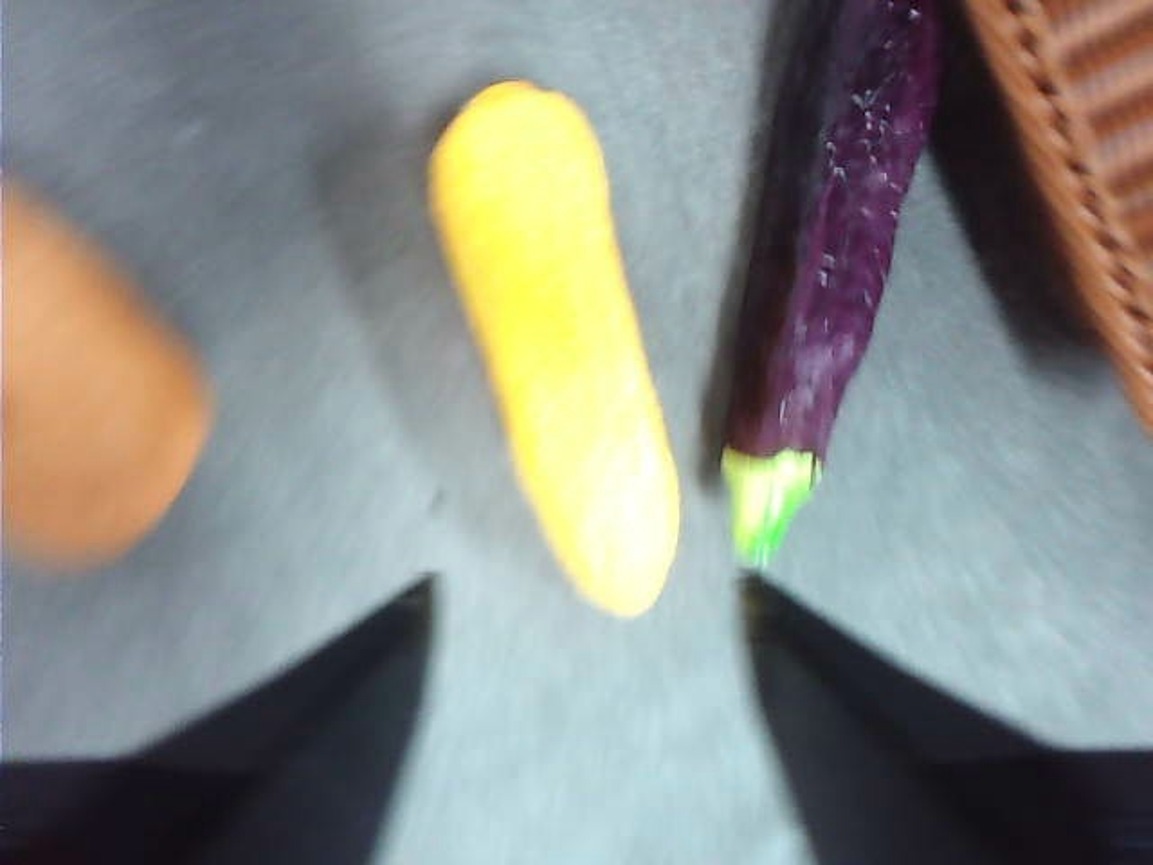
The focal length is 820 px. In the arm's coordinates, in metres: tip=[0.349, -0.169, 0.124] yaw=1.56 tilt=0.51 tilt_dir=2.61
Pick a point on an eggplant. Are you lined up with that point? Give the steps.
Eggplant: at (842, 154)
Where the gripper would land: (492, 554)
Error right in the image ≈ 0.094 m
Error up in the image ≈ 0.114 m
Image right, in the arm's axes = (cos(yaw), sin(yaw)) = (cos(1.56), sin(1.56)) = (0.011, 1.000)
Image up, in the arm's axes = (-sin(yaw), cos(yaw)) = (-1.000, 0.011)
Move = error right × image right + error up × image up = 0.094 × (0.011, 1.000) + 0.114 × (-1.000, 0.011) = (-0.113, 0.095) m
Goal = tip + move = (0.349, -0.169) + (-0.113, 0.095) = (0.236, -0.074) m
Length of the move = √((-0.113)² + 0.095²) = 0.148 m
Lined up (within 0.02 m)? 0.148 ≥ 0.02, so no
